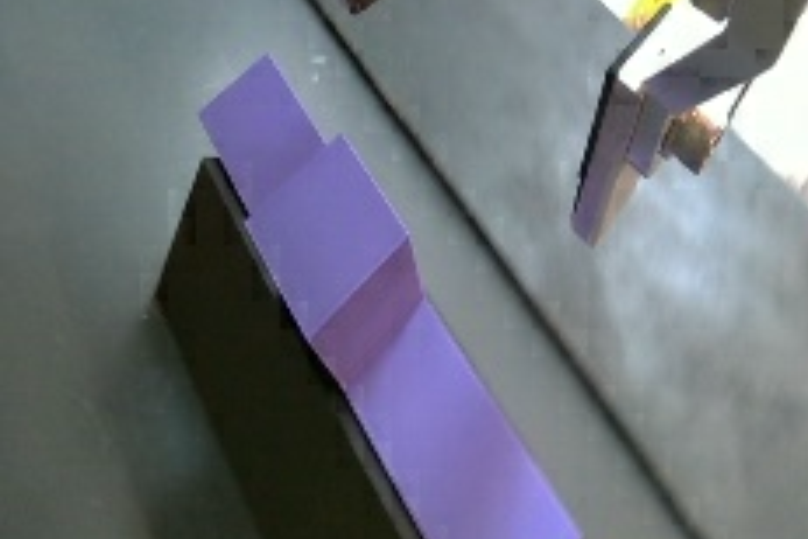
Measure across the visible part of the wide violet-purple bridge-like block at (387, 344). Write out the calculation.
Real span ≈ 3.2 cm
Edges: (332, 376), (438, 315)
Apparent span = √((438 − 332)² + (376 − 315)²) = 122 px
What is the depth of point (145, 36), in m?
0.301
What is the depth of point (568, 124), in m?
0.419
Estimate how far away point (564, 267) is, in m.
0.376
